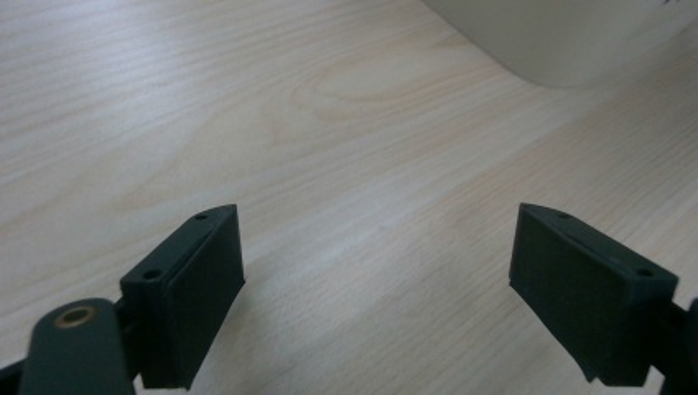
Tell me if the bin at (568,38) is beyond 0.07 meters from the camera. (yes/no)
Yes.

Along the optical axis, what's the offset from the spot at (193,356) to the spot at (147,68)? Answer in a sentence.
Taking the spot at (193,356) as the reference, the spot at (147,68) is farther away by 0.085 meters.

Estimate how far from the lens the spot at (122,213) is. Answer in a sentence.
Seen from the camera, the spot at (122,213) lies at a depth of 0.119 meters.

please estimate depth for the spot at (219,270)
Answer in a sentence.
By my estimate, the spot at (219,270) is 0.080 meters from the camera.

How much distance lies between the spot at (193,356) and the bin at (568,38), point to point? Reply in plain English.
Straight-line distance, the spot at (193,356) to the bin at (568,38): 0.177 meters.

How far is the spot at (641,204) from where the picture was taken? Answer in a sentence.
Seen from the camera, the spot at (641,204) lies at a depth of 0.142 meters.

